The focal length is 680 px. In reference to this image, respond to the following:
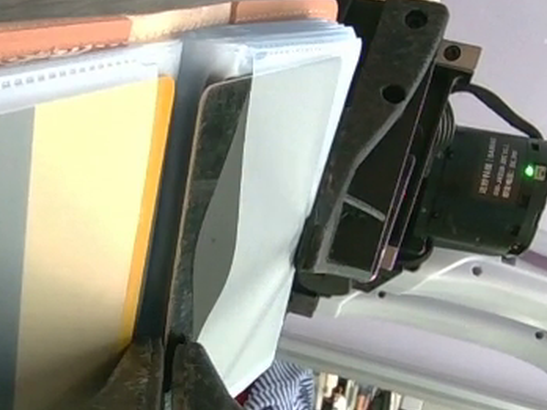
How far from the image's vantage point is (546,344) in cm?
47.8

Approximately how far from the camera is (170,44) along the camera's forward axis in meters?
0.113

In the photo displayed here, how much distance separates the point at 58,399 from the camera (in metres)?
0.110

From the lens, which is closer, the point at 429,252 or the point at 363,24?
the point at 363,24

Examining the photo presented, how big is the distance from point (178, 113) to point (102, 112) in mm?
19

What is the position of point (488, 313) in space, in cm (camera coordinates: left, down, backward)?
(-14.3, 7.5, -48.2)

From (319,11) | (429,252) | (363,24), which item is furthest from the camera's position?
(429,252)

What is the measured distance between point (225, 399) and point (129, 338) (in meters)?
0.034

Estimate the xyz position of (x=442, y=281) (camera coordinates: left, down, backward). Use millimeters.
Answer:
(-96, 46, -411)

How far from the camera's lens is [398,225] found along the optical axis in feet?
0.864

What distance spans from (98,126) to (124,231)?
0.069ft

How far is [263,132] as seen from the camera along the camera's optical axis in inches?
5.50

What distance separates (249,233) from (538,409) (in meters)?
0.809

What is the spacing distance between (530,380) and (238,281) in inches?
31.24

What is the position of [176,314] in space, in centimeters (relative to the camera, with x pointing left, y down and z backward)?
(1.9, 2.2, -13.4)

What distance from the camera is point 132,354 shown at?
0.396 feet

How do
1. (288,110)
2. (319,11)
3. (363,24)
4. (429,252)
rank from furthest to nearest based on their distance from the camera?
(429,252), (363,24), (319,11), (288,110)

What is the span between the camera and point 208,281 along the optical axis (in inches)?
5.59

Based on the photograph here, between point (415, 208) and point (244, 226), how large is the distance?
204 millimetres

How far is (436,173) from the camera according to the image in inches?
12.91

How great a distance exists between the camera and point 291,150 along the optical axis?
156mm

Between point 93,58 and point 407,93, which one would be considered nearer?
point 93,58
